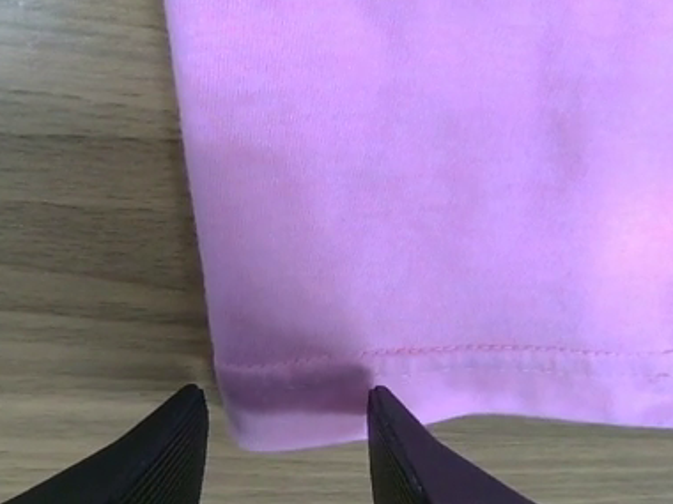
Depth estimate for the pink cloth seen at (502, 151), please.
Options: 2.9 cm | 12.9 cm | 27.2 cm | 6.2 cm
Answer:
12.9 cm
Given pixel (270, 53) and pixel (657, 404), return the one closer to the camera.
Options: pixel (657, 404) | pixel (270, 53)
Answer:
pixel (270, 53)
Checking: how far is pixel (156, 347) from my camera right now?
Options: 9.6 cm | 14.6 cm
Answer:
14.6 cm
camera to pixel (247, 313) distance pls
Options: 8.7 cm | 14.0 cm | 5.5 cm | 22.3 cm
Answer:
14.0 cm
